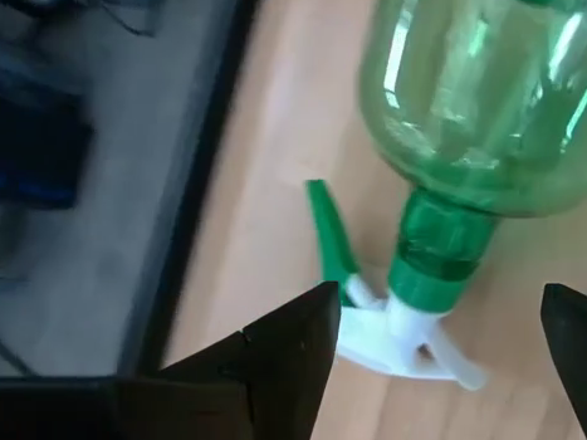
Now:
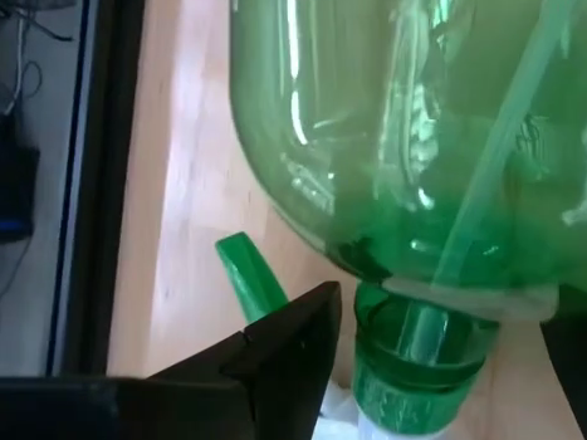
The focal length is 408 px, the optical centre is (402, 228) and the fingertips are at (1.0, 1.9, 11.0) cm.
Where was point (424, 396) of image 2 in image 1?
[438, 281]
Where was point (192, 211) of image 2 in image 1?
[274, 173]
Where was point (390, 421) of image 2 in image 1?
[412, 298]
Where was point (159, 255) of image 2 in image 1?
[241, 202]
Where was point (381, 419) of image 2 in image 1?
[406, 298]
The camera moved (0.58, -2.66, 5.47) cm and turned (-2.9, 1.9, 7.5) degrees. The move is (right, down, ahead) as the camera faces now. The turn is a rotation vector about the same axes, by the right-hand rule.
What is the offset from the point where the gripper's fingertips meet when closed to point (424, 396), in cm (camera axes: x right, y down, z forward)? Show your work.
In image 1: (438, 281)
Lens distortion: small
Without the rotation = (438, 281) rotated by (2.9, -1.9, -7.5) degrees = (429, 256)
Disparity in y = 256 - 396 = -140 px
Pixels from centre = 256 - 228 = 28 px
Depth = (focal length × move down - pixels from centre × move ahead) / disparity = (408 × (-2.66) - 28 × 5.47) / (-140) = (-1085.28 - 153.16) / (-140) = -1238.44 / (-140) = 8.8 cm
Right of the camera = (x - centre x) × depth / focal length = (424 - 402) × 8.8 / 408 = 0.5 cm
Down from the camera = (y - centre y) × depth / focal length = (396 - 228) × 8.8 / 408 = 3.6 cm
Offset = (right, down, depth) - fingertips = (0.5, 3.6, 8.8) - (1.0, 1.9, 11.0) = (-0.5, 1.7, -2.2) cm
Between the fingers? maybe
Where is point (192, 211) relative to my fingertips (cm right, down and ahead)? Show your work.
In image 1: (274, 173)
Lens distortion: small
Without the rotation = (274, 173) rotated by (2.9, -1.9, -7.5) degrees = (250, 170)
Disparity in x = 250 - 192 = 58 px
Pixels from centre = 250 - 402 = -152 px
Depth = (focal length × move right - pixels from centre × move ahead) / disparity = (408 × 0.58 - (-152) × 5.47) / 58 = (236.64 - (-831.44)) / 58 = 1068.08 / 58 = 18.4 cm
Right of the camera = (x - centre x) × depth / focal length = (192 - 402) × 18.4 / 408 = -9.5 cm
Down from the camera = (y - centre y) × depth / focal length = (211 - 228) × 18.4 / 408 = -0.8 cm
Offset = (right, down, depth) - fingertips = (-9.5, -0.8, 18.4) - (1.0, 1.9, 11.0) = (-10.5, -2.7, 7.4) cm
Between the fingers? no
